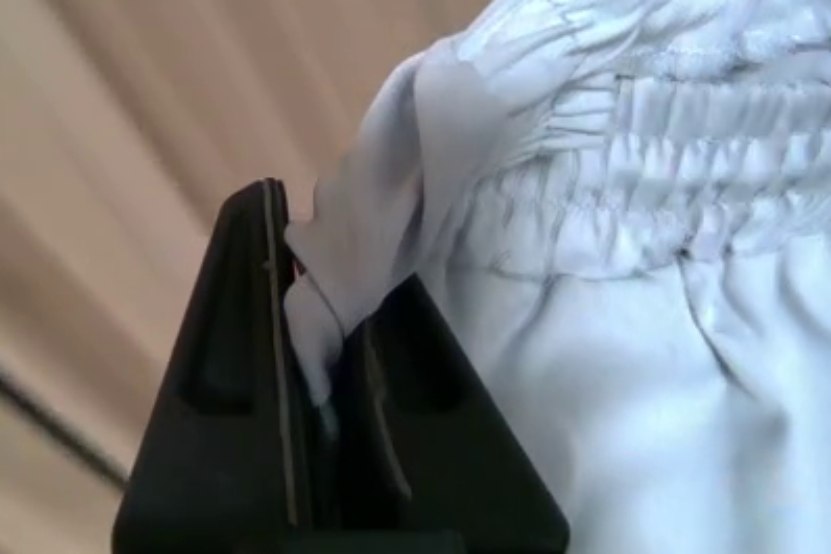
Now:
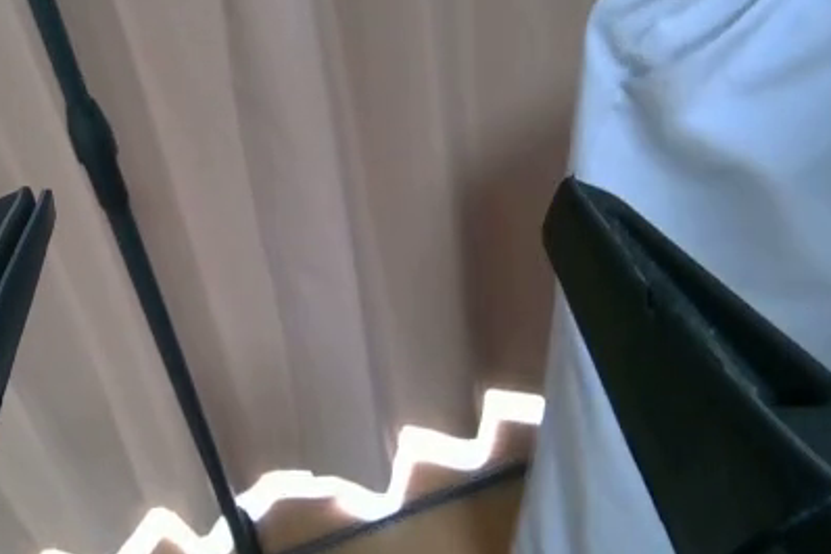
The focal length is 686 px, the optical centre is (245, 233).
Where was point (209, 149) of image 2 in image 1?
[64, 210]
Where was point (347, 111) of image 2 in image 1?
[188, 138]
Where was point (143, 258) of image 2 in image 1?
out of view
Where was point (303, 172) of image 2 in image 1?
[155, 216]
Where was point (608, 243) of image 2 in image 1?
on the gripper
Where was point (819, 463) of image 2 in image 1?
on the gripper
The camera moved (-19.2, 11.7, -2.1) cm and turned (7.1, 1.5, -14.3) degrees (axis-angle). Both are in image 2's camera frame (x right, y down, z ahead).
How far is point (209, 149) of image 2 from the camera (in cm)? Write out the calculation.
Same point in image 1: (64, 210)
Lens distortion: small
Without the rotation = (64, 210) rotated by (-7.1, -1.5, 14.3) degrees = (46, 248)
Parallax in x = 46 − 209 = -163 px
Pixels from centre = 46 − 245 = -199 px
Depth = (focal length × move right − pixels from centre × move ahead) / parallax = (686 × (-19.2) − (-199) × (-2.1)) / (-163) = (-13171.2 − 417.9) / (-163) = -13589.1 / (-163) = 83.4 cm
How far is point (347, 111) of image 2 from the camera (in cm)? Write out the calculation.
Same point in image 1: (188, 138)
Lens distortion: small
Without the rotation = (188, 138) rotated by (-7.1, -1.5, 14.3) degrees = (185, 209)
Parallax in x = 185 − 347 = -162 px
Pixels from centre = 185 − 245 = -60 px
Depth = (focal length × move right − pixels from centre × move ahead) / parallax = (686 × (-19.2) − (-60) × (-2.1)) / (-162) = (-13171.2 − 126) / (-162) = -13297.2 / (-162) = 82.1 cm
